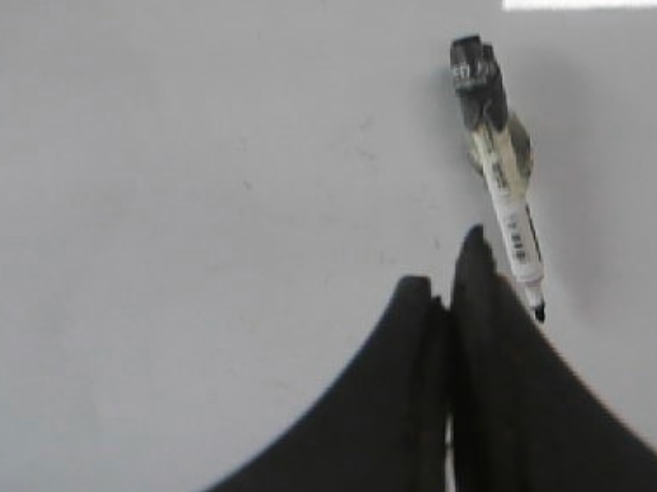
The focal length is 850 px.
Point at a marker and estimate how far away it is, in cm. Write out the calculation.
Pixel: (499, 150)
Opposite edges: (472, 37), (542, 321)
Size in pixels = √((542 − 472)² + (321 − 37)²) = 292 px
Real size ≈ 13.7 cm
Depth = focal length × real size ÷ size in pixels = 850 × 13.7 ÷ 292 = 39.9 cm
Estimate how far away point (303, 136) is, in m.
0.39
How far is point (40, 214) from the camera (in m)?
0.40
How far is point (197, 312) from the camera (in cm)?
40.4
